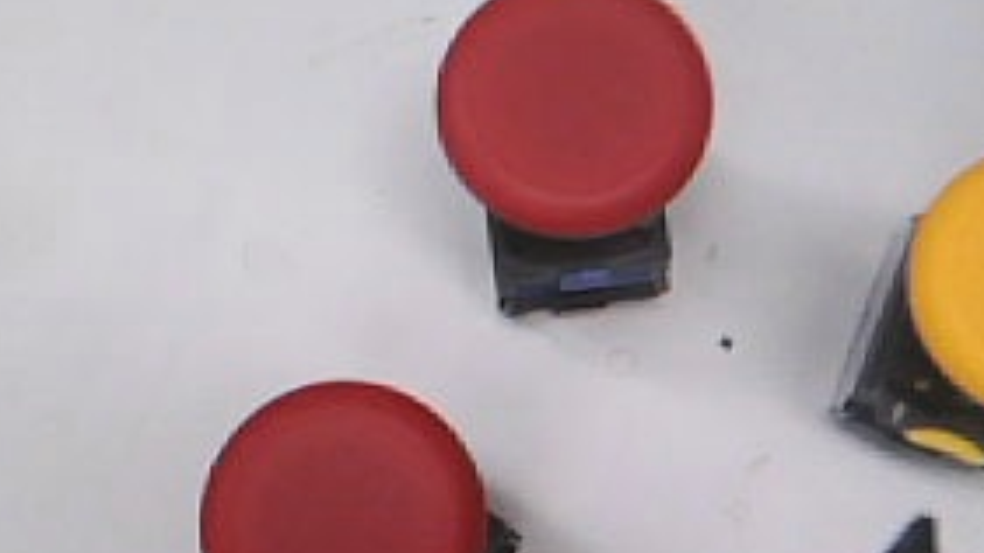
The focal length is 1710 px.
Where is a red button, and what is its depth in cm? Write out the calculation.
Pixel: (344, 512)
Edges: (201, 525), (484, 525)
Apparent size = 484 − 201 = 283 px
Actual size ≈ 3.8 cm
Distance = focal length × actual size / apparent size = 1710 × 3.8 / 283 = 23.0 cm
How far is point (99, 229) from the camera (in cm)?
31.2
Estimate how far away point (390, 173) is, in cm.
31.2
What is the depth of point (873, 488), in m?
0.297
